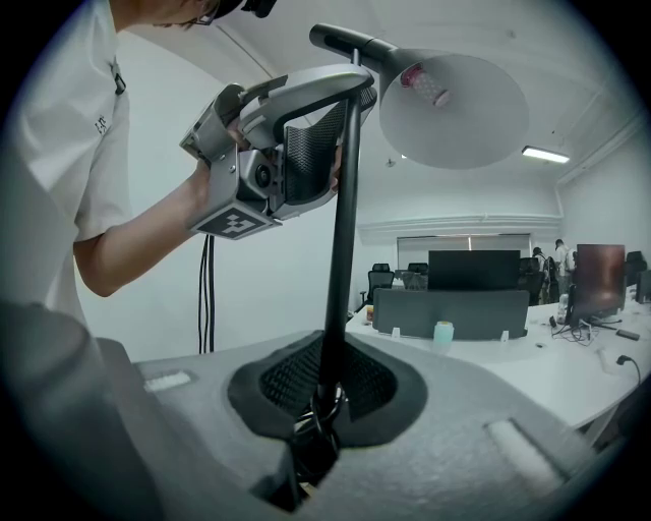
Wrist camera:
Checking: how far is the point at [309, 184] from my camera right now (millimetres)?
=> About 129 mm from the camera.
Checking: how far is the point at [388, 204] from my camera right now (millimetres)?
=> About 3392 mm from the camera.
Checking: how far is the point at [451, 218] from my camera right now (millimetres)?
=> About 2774 mm from the camera.
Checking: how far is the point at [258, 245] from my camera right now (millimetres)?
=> About 1289 mm from the camera.
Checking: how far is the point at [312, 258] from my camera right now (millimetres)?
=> About 1956 mm from the camera.
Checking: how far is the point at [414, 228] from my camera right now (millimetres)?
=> About 3279 mm from the camera.
